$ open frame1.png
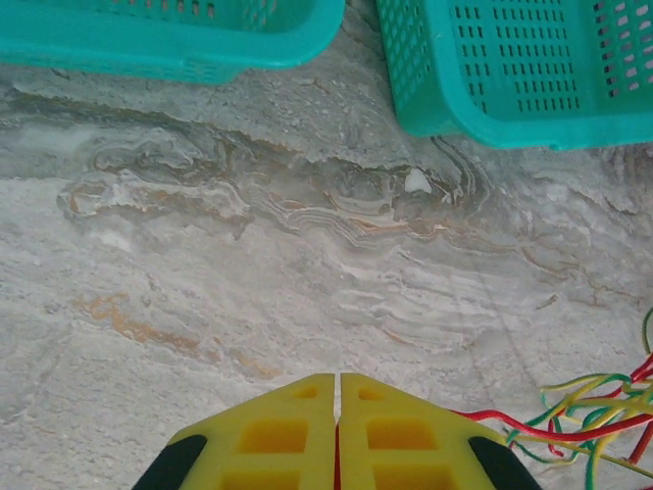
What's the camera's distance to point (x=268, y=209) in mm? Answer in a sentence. It's 256 mm away.
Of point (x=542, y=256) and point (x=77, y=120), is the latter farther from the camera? no
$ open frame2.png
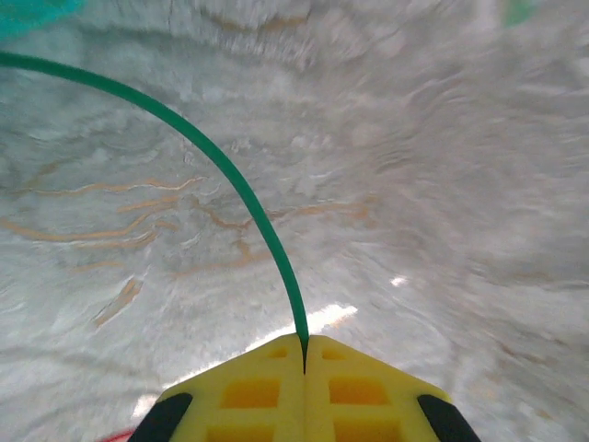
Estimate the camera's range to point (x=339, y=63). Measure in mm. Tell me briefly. Around 142 mm.
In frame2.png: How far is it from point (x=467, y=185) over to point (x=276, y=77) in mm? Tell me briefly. Around 95 mm, point to point.
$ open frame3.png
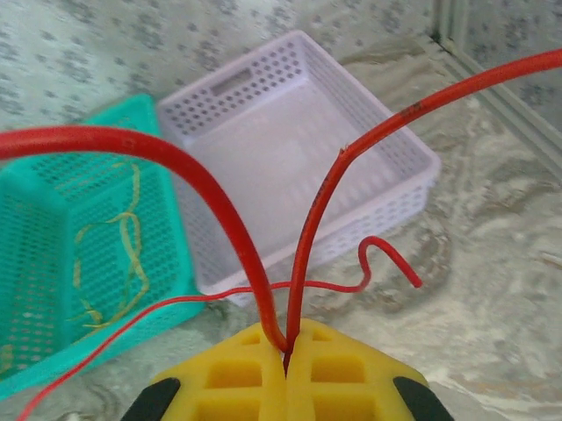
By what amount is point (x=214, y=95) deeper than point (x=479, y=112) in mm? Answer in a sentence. I'd say 97 mm.
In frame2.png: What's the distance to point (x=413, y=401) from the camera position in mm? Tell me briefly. Roughly 60 mm.
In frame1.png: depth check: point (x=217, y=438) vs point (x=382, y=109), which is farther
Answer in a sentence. The more distant is point (x=382, y=109).
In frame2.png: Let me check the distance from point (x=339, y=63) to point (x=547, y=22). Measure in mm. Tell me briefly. Close to 97 mm.
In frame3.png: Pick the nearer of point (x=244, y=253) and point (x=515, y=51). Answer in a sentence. That's point (x=244, y=253).
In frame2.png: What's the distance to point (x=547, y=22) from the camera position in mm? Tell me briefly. Estimated at 156 mm.
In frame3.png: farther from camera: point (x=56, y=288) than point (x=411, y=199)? yes
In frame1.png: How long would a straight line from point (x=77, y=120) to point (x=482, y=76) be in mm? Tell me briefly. Around 282 mm, point to point.
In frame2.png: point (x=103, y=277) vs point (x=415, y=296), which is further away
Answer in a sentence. The farther one is point (x=415, y=296).
